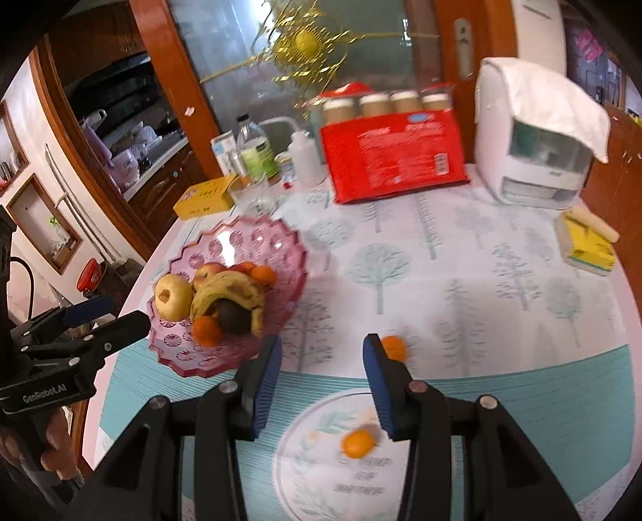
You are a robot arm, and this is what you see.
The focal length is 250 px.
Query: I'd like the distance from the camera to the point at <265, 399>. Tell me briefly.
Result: Depth: 81 mm.
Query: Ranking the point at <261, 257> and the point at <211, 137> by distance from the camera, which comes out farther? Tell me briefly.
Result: The point at <211, 137> is further.
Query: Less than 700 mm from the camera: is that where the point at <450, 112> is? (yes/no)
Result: yes
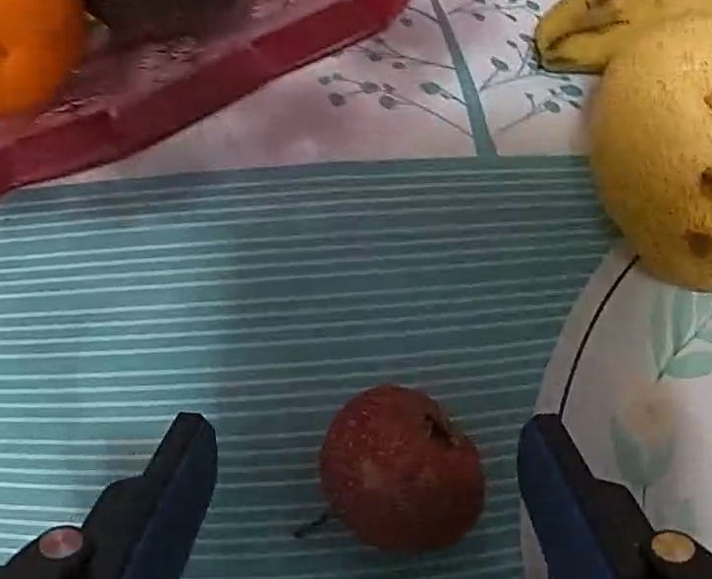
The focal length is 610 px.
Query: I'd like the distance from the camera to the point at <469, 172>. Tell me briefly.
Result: Depth: 166 mm.
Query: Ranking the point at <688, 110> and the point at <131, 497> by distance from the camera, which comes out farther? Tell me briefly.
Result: The point at <688, 110> is further.
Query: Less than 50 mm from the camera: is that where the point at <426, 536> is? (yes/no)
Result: no
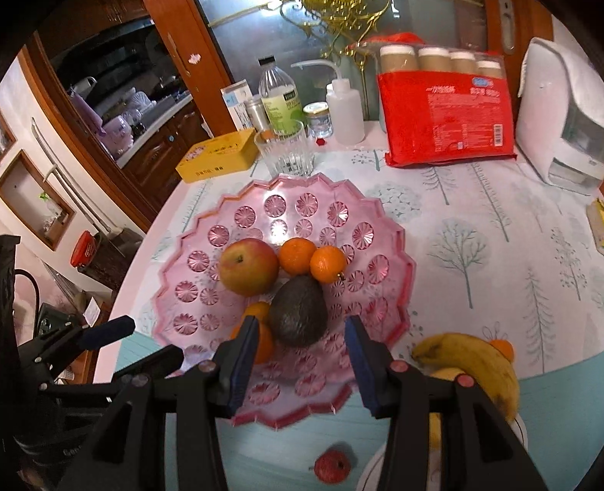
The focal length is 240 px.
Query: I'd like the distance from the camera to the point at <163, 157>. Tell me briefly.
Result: Depth: 1181 mm.
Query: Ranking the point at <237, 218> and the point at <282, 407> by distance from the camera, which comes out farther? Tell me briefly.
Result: The point at <237, 218> is further.
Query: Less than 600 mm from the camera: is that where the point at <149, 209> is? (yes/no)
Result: no
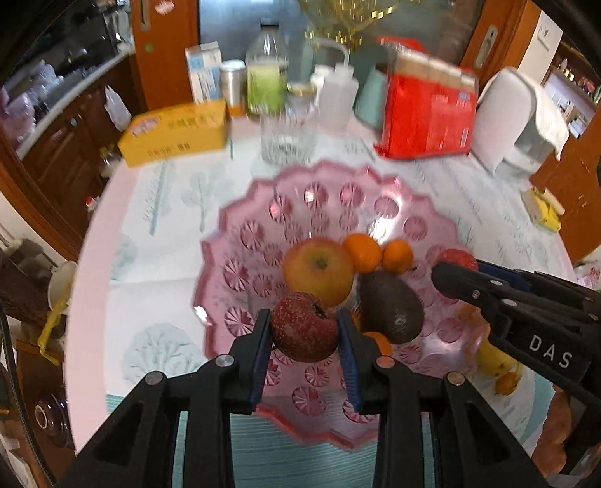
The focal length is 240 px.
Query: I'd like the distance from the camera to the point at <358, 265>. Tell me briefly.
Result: Depth: 232 mm.
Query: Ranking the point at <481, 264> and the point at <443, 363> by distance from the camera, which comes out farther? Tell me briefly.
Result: The point at <443, 363> is further.
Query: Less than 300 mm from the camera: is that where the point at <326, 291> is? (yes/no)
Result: yes
